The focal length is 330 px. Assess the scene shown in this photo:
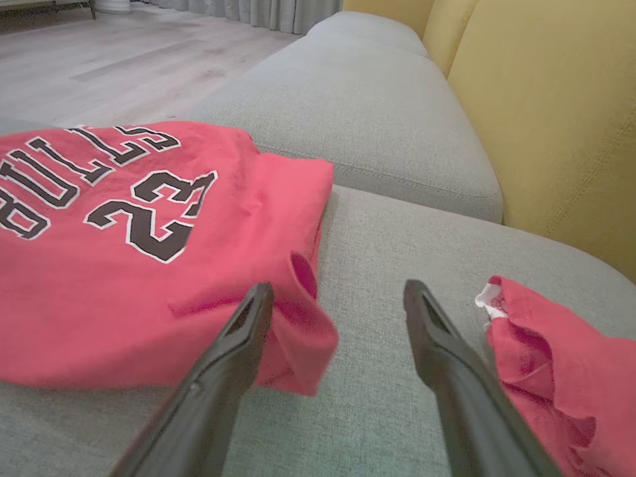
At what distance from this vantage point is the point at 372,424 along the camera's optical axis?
0.162 m

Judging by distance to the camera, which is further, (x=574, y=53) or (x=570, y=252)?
(x=574, y=53)

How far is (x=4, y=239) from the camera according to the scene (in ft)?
0.677

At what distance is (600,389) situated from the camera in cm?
13.3

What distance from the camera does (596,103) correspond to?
0.414 metres

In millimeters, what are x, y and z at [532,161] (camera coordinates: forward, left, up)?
(517, -346, 124)

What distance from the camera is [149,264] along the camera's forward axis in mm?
212

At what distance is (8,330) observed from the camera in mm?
163

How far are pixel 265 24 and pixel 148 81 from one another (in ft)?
6.512

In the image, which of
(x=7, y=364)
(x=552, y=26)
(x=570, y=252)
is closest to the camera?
(x=7, y=364)

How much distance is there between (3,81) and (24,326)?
5.814ft

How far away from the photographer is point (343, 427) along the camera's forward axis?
0.158 meters

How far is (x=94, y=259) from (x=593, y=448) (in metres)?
0.272

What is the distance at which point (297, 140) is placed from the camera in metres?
0.515

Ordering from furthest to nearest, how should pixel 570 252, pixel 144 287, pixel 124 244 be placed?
pixel 570 252 → pixel 124 244 → pixel 144 287

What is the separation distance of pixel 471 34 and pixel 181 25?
2360 millimetres

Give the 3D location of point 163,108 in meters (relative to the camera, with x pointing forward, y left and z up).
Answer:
(1.379, 0.618, 0.522)

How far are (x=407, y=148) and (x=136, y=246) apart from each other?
434mm

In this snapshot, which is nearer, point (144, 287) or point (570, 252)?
point (144, 287)

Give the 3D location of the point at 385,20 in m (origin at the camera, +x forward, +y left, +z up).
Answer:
(2.016, -0.403, 1.296)

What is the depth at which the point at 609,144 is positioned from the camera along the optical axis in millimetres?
395

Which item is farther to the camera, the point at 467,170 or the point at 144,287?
the point at 467,170

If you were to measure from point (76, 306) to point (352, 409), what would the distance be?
160 millimetres
